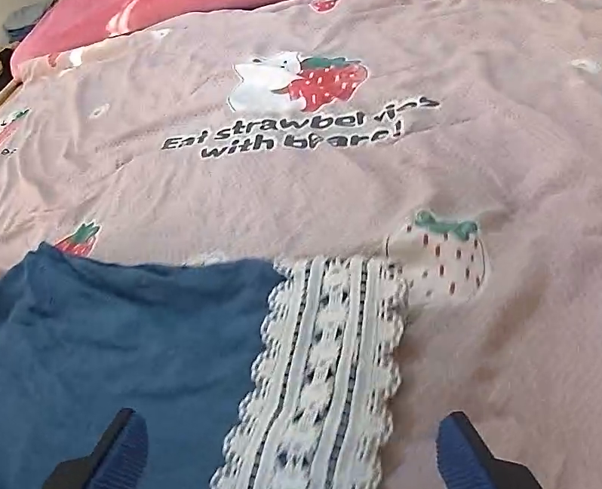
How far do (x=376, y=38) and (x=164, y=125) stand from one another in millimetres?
253

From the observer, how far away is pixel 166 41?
0.677m

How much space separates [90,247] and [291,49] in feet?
1.056

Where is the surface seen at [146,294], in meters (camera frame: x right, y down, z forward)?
(-0.096, 0.030, 0.277)

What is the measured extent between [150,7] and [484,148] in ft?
2.346

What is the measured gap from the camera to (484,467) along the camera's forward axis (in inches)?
3.26

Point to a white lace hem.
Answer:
[305,452]

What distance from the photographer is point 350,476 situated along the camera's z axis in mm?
165

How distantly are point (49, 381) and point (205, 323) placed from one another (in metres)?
0.111

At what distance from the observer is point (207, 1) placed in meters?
0.713

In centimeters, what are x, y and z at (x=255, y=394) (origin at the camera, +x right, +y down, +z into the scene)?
(-2.1, 6.8, 20.3)

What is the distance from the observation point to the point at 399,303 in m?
0.197

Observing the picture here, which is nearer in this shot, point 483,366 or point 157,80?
point 483,366

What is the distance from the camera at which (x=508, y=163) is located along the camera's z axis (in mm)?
285

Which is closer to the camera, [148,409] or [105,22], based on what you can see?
[148,409]

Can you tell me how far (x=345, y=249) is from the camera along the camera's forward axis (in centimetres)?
26.6

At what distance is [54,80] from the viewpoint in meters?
0.783
